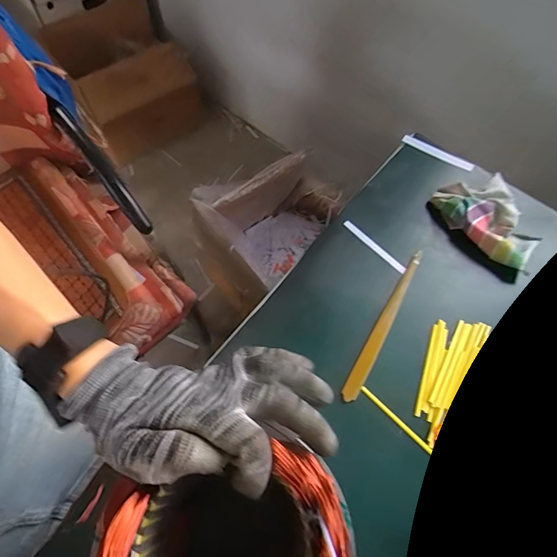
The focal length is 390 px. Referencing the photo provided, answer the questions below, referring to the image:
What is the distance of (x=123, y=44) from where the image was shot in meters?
1.308

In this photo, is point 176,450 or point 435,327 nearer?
point 176,450

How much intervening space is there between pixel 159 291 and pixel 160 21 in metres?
1.144

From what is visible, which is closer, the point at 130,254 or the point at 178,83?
the point at 130,254

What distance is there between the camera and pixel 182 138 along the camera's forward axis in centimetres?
145.3

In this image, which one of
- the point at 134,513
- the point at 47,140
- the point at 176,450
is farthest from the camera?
the point at 47,140

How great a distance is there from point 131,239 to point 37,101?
26.4cm

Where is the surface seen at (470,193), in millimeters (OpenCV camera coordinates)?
(257, -113, 521)

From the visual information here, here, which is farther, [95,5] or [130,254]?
[95,5]

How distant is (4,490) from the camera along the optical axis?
0.351m

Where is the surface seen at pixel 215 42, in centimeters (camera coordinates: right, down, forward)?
(-22.1, -82.5, 136.5)

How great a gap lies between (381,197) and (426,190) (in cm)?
6.4

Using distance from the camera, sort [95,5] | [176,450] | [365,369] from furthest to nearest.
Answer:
[95,5], [365,369], [176,450]

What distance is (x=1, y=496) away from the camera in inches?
13.69

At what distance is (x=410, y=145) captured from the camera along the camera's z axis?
23.57 inches

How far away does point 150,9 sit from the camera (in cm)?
133.0

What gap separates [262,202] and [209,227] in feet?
0.800

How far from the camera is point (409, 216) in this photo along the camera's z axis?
549 mm

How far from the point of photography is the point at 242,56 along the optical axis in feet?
4.446

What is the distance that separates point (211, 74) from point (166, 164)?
1.239 feet

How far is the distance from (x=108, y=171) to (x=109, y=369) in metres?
0.497

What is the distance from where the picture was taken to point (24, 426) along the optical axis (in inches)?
14.50

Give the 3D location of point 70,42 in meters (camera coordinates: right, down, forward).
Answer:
(-0.647, -0.734, 1.215)
